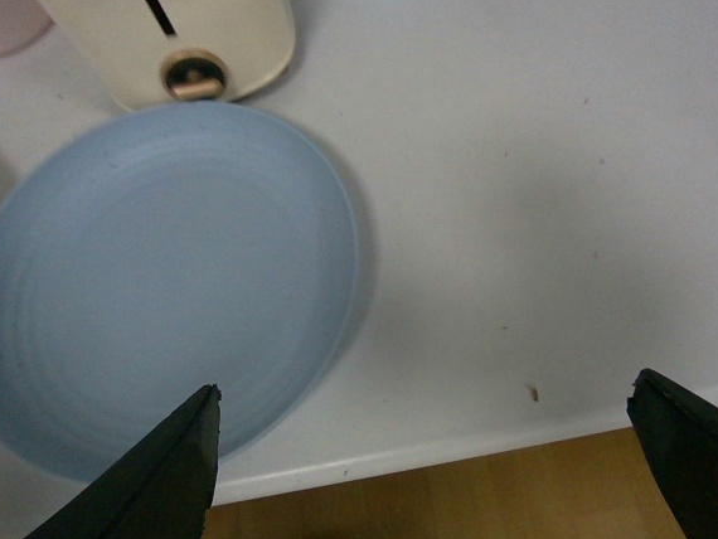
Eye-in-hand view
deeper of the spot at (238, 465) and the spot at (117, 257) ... spot at (117, 257)
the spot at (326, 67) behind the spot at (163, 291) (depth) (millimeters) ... 57
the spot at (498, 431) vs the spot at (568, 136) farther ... spot at (568, 136)
